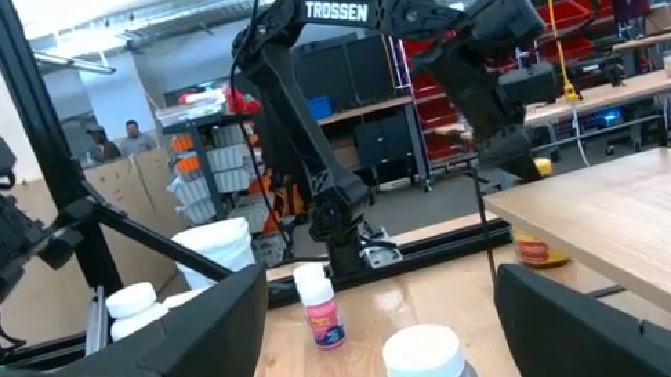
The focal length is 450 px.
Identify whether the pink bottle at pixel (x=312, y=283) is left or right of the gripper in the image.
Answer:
left
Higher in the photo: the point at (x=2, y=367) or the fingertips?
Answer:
the fingertips
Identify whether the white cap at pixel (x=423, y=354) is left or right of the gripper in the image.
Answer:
right
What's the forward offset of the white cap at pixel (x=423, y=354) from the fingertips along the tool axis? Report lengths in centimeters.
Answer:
13.0
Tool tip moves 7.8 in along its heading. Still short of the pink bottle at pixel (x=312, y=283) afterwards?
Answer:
yes
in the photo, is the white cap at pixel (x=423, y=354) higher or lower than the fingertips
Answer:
lower
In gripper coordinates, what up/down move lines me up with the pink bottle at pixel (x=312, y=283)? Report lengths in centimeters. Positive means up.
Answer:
-21.8
